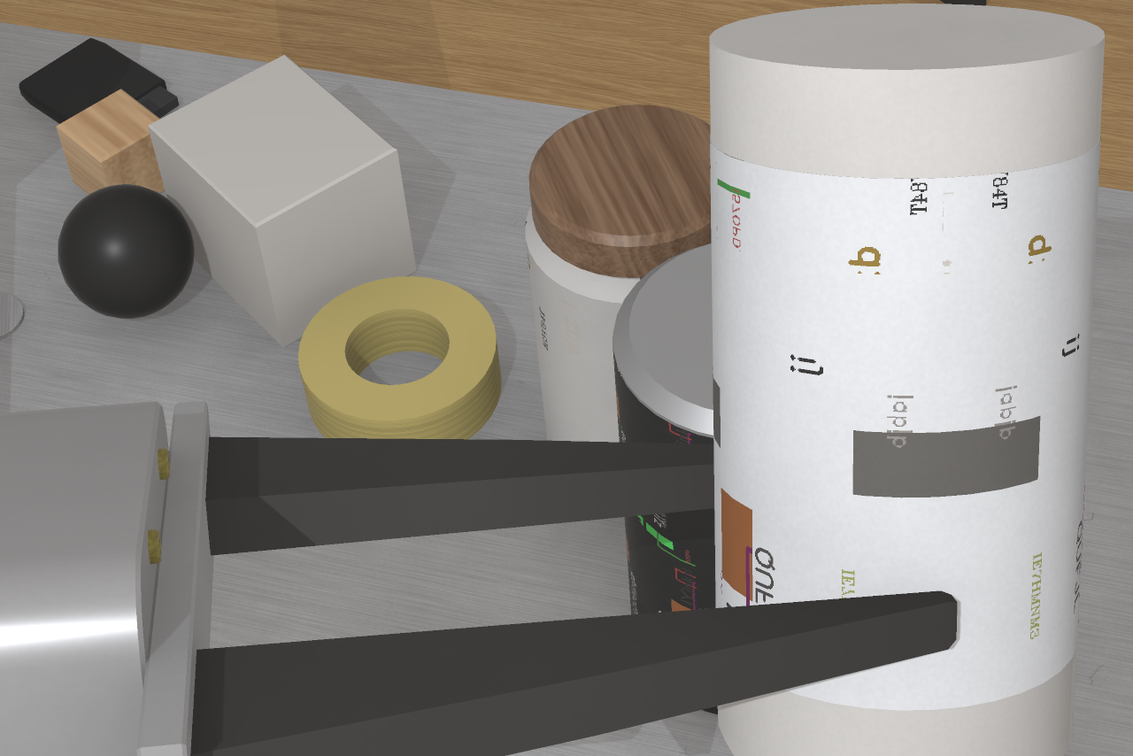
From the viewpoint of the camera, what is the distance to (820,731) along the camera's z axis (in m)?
0.325

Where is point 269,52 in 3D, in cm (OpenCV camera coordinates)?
(-27.2, -29.8, 196.9)

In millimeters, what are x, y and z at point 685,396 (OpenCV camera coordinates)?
(27, 4, 493)

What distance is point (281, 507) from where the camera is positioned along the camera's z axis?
357mm

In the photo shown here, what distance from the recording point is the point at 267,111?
2.225 ft

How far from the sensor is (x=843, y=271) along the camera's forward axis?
301 millimetres

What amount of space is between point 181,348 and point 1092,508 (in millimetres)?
286

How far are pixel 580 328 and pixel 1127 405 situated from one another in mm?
182

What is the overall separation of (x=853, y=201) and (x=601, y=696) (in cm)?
7.6

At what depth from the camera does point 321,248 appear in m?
0.667

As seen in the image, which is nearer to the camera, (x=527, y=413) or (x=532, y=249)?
(x=532, y=249)

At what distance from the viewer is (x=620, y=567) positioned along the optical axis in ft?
2.015

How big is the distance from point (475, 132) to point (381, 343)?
10.9cm

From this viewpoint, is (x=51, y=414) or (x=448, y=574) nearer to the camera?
(x=51, y=414)

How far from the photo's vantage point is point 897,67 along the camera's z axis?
29.1 cm

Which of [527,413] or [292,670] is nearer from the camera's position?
[292,670]

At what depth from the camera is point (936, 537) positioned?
1.019 feet
